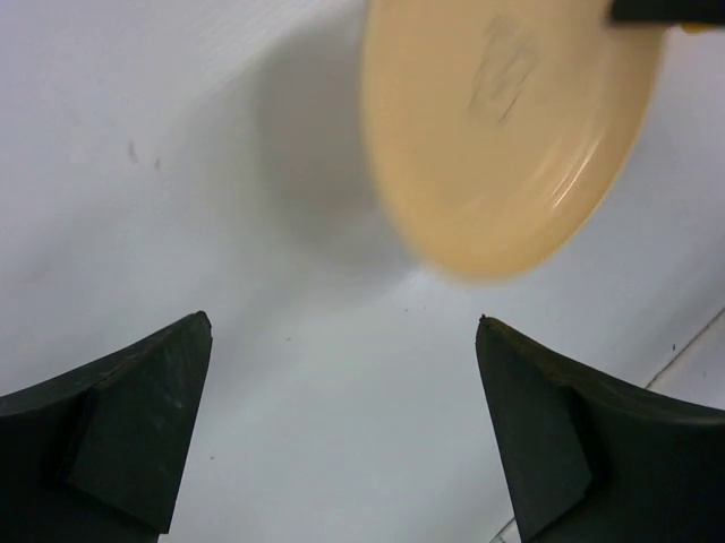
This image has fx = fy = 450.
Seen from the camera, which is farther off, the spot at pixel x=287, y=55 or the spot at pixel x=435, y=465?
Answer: spot at pixel x=435, y=465
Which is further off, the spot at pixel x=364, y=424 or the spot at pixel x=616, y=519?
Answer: spot at pixel x=364, y=424
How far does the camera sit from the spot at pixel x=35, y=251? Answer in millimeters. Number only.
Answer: 277
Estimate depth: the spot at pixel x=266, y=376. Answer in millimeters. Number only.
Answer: 338
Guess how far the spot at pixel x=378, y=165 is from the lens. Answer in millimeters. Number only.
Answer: 190
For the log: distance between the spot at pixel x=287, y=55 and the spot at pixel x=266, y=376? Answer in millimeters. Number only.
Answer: 231
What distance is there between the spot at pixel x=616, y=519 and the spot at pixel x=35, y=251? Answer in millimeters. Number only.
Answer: 328
